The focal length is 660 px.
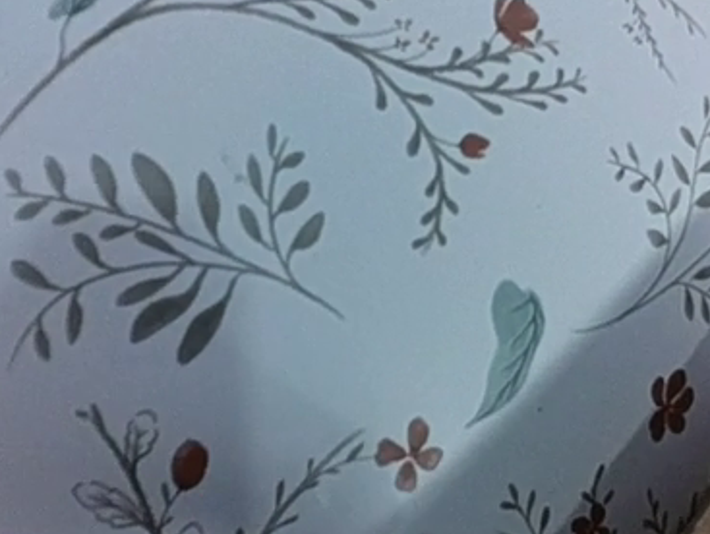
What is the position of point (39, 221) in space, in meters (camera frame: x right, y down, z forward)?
(-0.047, -0.007, 0.092)

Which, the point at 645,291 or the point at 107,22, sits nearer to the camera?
the point at 107,22

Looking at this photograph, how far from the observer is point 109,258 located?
3.77 inches

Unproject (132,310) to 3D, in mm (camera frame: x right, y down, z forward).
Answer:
(-34, 7, 97)

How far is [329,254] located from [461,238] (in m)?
0.026

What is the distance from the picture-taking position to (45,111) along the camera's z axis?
9.2cm

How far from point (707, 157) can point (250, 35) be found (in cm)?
11.4

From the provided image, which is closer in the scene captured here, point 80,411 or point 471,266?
point 80,411

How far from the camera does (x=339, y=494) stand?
0.108 metres

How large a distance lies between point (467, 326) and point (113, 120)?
70 millimetres

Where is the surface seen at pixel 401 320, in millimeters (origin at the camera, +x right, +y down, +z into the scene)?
(8, 9, 113)

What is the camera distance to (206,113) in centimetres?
10.2

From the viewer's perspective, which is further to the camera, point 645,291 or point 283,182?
point 645,291

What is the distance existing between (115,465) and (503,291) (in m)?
0.075

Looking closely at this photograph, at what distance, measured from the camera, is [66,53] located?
0.094 meters

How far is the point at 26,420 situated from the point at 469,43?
0.335 feet

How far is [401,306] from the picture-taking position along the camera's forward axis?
11.4 cm

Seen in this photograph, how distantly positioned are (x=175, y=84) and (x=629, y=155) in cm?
9.7

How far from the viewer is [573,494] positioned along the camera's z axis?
0.127 metres

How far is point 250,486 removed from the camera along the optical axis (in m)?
0.102

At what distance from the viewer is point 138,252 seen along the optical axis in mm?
97
